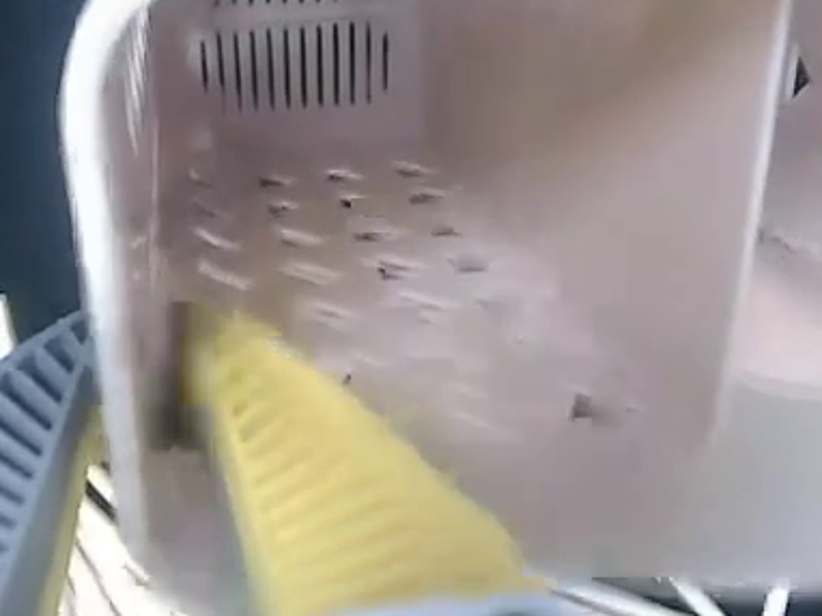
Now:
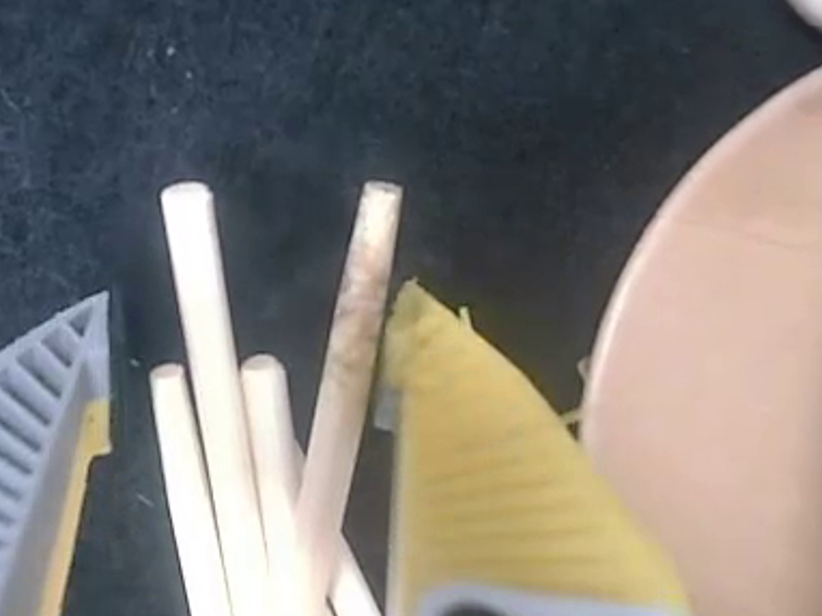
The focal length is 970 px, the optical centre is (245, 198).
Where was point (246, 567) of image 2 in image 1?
hidden
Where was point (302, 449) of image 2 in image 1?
hidden
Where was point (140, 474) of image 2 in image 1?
out of view
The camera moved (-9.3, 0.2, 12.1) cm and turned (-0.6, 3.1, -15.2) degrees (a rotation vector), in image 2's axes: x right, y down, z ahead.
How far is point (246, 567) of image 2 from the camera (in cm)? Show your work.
Same point in image 1: hidden, so can't triangulate
Depth by eye ≈ 13.0 cm
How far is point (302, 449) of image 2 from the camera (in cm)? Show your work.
Same point in image 1: hidden, so can't triangulate
Depth by eye ≈ 13.5 cm
